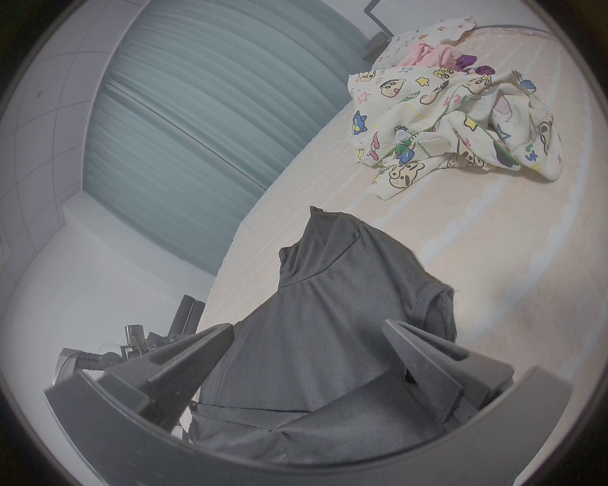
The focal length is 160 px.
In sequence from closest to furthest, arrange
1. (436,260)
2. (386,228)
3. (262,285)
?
(436,260) → (386,228) → (262,285)

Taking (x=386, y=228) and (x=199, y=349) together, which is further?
(x=386, y=228)

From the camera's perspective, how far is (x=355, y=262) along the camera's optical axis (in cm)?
19.2

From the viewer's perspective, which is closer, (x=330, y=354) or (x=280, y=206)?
(x=330, y=354)

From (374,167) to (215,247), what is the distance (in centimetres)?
218.1

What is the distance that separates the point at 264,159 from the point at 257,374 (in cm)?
156.5

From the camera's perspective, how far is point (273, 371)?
17.7 centimetres

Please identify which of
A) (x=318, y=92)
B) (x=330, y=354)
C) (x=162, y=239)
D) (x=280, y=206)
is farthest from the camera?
(x=162, y=239)

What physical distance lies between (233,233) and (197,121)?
4.162 ft

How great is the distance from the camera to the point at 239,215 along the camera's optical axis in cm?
174.6

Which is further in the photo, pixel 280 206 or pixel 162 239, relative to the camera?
pixel 162 239

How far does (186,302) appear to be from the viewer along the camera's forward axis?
5.815 feet

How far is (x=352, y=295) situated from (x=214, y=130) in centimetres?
170.5

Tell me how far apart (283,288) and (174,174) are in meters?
1.879

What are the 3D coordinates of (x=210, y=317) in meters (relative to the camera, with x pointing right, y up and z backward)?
(-0.390, -0.314, -0.597)

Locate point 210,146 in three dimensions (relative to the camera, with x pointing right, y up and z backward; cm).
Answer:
(-86.6, 89.2, -126.4)

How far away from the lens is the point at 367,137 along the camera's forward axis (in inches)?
9.66

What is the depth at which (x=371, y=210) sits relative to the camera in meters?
0.220

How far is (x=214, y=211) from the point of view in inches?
66.54

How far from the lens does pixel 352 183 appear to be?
29.9cm

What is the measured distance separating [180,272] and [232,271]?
1.949 m

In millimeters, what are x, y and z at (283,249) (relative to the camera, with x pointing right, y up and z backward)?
(-40, -14, -326)

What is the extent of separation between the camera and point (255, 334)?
10.54 inches
